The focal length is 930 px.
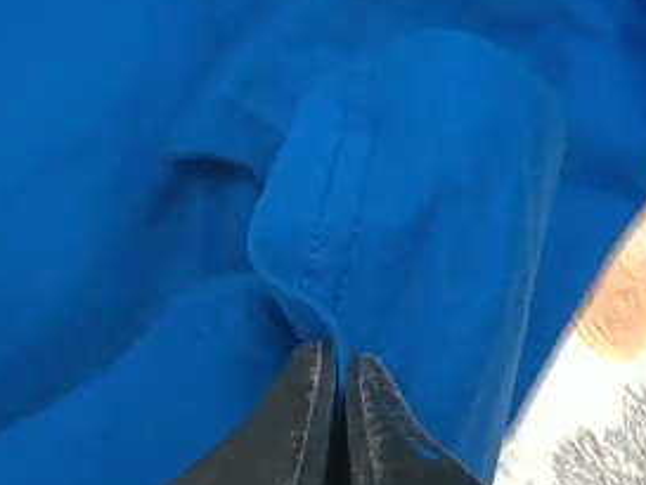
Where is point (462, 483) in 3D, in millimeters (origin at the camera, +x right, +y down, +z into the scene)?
(14, 23, 89)

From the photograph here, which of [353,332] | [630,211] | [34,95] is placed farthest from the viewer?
[630,211]

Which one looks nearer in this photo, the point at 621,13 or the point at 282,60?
the point at 282,60

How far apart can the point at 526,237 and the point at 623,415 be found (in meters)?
0.167

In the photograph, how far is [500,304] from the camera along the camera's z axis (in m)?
0.168

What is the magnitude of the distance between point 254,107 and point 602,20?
0.417ft

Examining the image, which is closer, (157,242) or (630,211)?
(157,242)

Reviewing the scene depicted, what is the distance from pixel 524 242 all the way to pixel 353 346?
43 mm

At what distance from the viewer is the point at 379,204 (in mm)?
161

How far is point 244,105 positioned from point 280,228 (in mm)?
115

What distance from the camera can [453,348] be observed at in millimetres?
160

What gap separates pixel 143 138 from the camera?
27.2 cm

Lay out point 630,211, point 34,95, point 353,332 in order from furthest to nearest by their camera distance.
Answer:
point 630,211 → point 34,95 → point 353,332

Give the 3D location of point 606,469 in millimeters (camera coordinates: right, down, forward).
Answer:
(98, 78, 314)

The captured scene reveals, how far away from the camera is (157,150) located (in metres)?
0.273

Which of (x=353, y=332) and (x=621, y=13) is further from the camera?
(x=621, y=13)

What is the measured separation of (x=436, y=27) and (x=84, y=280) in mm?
138

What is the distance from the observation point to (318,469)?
0.312ft

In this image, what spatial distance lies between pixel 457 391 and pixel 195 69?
15.3 cm

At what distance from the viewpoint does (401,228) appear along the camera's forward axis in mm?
160

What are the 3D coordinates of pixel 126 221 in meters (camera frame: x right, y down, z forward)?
(-0.057, -0.006, 0.272)

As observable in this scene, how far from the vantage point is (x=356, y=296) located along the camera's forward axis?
0.156 meters

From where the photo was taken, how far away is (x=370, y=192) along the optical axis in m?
0.163
